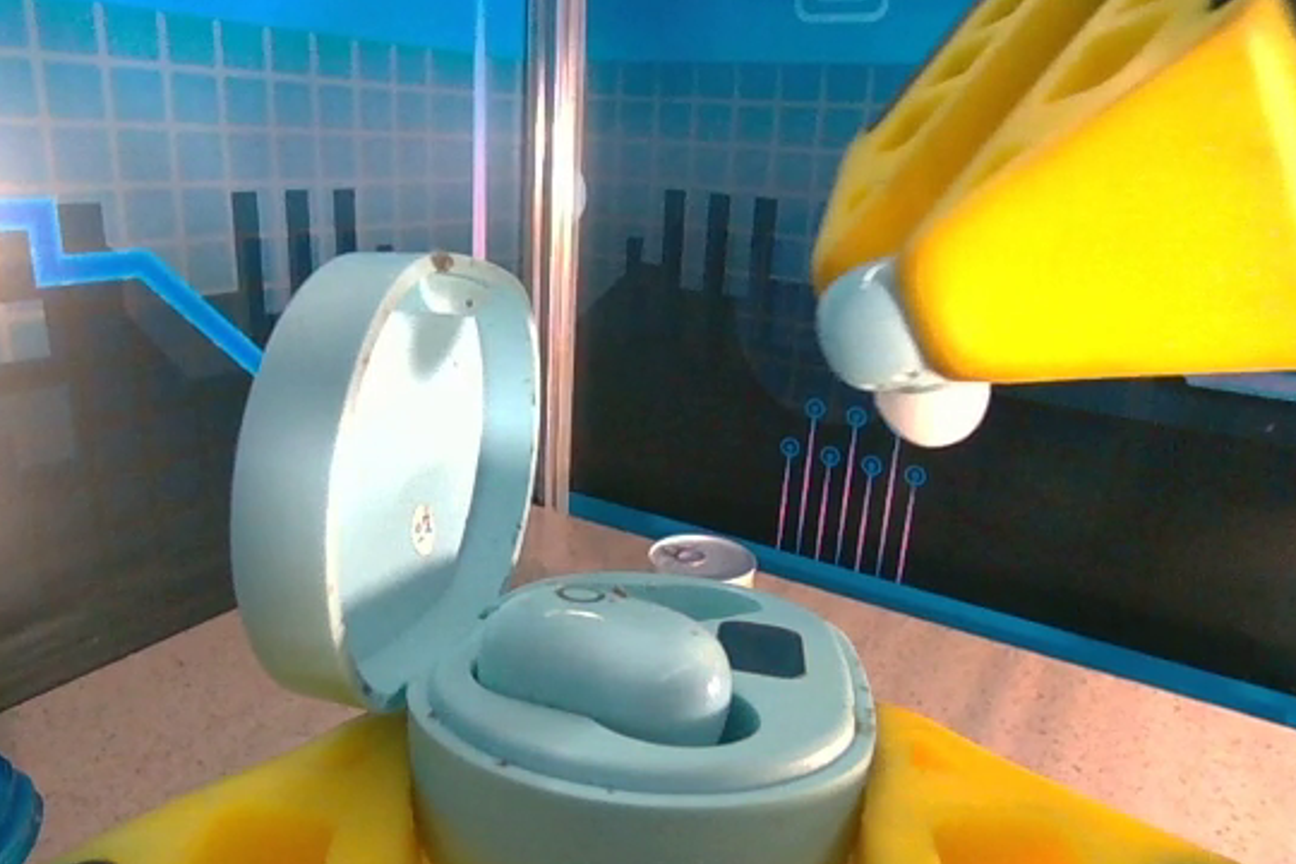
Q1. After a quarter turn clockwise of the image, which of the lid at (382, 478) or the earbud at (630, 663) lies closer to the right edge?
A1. the lid

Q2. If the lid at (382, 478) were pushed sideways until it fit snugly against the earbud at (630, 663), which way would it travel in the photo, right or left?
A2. right

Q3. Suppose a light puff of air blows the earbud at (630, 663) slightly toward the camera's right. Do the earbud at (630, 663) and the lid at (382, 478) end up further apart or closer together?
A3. further apart

